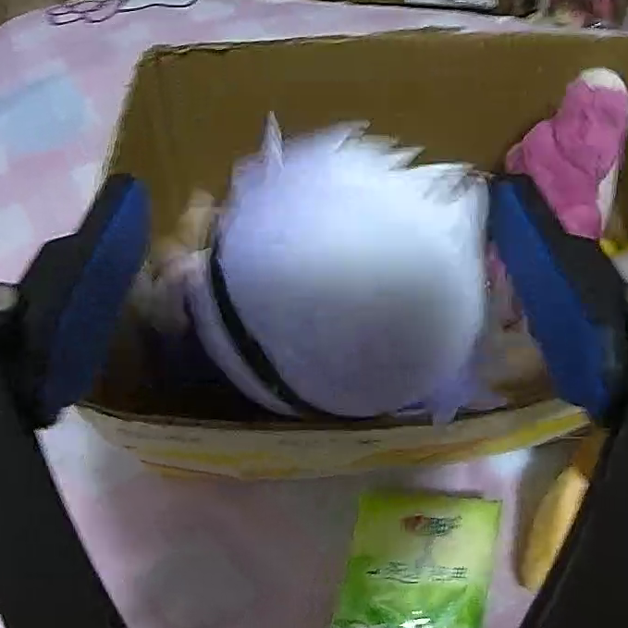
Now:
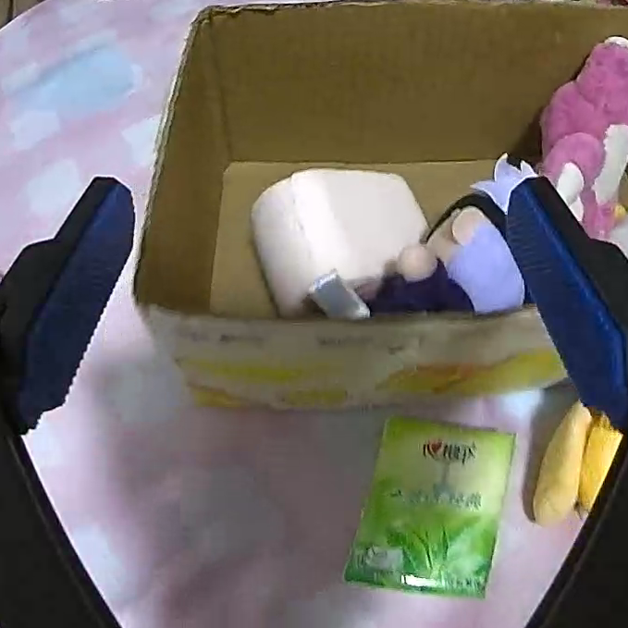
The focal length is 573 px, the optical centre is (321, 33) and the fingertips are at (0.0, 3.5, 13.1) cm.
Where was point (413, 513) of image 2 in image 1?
[394, 588]
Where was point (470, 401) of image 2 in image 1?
[452, 465]
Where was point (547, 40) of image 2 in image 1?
[527, 74]
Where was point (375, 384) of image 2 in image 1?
[348, 462]
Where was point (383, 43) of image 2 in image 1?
[346, 81]
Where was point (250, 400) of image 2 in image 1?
[210, 473]
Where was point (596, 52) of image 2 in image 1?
[579, 84]
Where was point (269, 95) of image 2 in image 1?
[222, 140]
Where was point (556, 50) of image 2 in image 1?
[536, 84]
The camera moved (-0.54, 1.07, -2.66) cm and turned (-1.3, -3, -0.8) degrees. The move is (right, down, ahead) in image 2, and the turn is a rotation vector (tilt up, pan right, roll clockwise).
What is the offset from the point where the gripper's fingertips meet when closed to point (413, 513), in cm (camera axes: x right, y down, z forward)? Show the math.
Match in image 1: (394, 588)
Lens distortion: too large to triangulate
Estimated depth ≈ 15.0 cm
Right of the camera ≈ 3.3 cm
Down from the camera ≈ 17.4 cm
From the fingertips = (right, down, depth) - fingertips = (3.3, 17.4, 15.0) - (0.0, 3.5, 13.1) = (3.3, 13.9, 1.9) cm
If I closed now, would that point be between the fingertips? no
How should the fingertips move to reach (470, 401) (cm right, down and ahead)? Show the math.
Match in image 1: (452, 465)
Lens distortion: too large to triangulate
Estimated depth ≈ 20.5 cm
Right of the camera ≈ 6.5 cm
Down from the camera ≈ 16.1 cm
From the fingertips = (right, down, depth) - fingertips = (6.5, 16.1, 20.5) - (0.0, 3.5, 13.1) = (6.5, 12.6, 7.4) cm
If I closed now, would that point be between the fingertips? no
